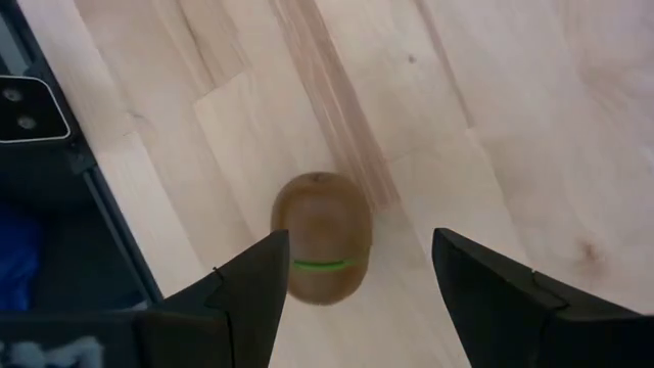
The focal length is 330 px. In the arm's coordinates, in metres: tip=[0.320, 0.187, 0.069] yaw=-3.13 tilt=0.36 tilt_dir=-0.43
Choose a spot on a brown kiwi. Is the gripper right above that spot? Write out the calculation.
Brown kiwi: pixel (321, 209)
Where the gripper would land: (392, 193)
Gap right in the picture ≈ -0.026 m
Gap up in the picture ≈ 0.000 m
Picture right, in the arm's axes = (cos(yaw), sin(yaw)) = (cos(-3.13), sin(-3.13)) = (-1.000, -0.012)
Picture up, in the arm's axes = (-sin(yaw), cos(yaw)) = (0.012, -1.000)
Move = gap right × picture right + gap up × picture up = -0.026 × (-1.000, -0.012) + 0.000 × (0.012, -1.000) = (0.026, 0.000) m
New position = tip + move = (0.320, 0.187) + (0.026, 0.000) = (0.346, 0.187) m
Length of the move = √(0.026² + 0.000²) = 0.026 m
Lined up (within 0.02 m)? 0.026 ≥ 0.02, so no
